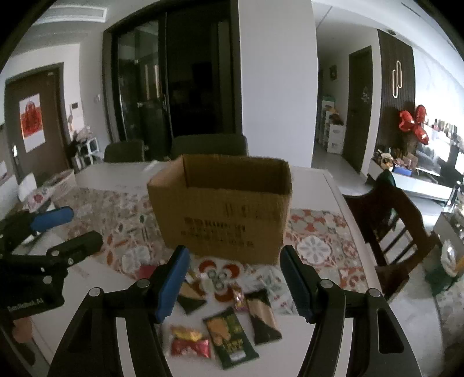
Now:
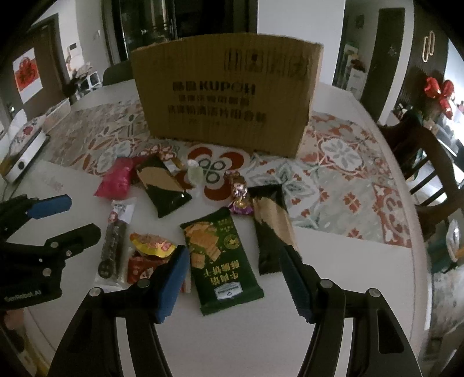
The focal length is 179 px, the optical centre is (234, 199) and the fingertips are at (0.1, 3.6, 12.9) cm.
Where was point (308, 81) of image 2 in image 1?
[281, 221]
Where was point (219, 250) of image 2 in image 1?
[230, 334]
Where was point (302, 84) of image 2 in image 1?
[277, 224]
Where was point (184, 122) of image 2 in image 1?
[193, 242]
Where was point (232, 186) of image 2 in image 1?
[234, 294]
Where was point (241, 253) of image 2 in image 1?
[243, 335]
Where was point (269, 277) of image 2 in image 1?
[261, 345]
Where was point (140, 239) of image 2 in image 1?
[177, 329]
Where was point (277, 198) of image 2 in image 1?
[263, 298]
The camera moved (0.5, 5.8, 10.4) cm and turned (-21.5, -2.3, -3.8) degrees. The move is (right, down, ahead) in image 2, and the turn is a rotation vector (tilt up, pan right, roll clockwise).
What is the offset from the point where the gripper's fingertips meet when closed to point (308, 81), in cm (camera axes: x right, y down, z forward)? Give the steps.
Same point in image 1: (281, 221)
Lens distortion: too large to triangulate
Estimated depth: about 13.2 cm
Right of the camera: about 7.0 cm
Down from the camera: about -11.2 cm
From the fingertips = (right, down, depth) - fingertips = (7.0, -11.2, 13.2) - (0.1, 3.6, 12.9) = (6.9, -14.8, 0.3) cm
Would closing now pinch that exact spot? no
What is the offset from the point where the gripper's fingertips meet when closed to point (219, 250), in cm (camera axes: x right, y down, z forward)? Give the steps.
Same point in image 1: (230, 334)
Lens distortion: too large to triangulate
Estimated depth: about 14.4 cm
Right of the camera = (x - centre x) * depth / focal length = (219 - 234) * 14.4 / 179 = -1.2 cm
Down from the camera = (y - centre y) * depth / focal length = (250 - 199) * 14.4 / 179 = 4.1 cm
From the fingertips = (right, down, depth) - fingertips = (-1.2, 4.1, 14.4) - (0.1, 3.6, 12.9) = (-1.3, 0.5, 1.5) cm
Would closing now pinch that exact spot? maybe
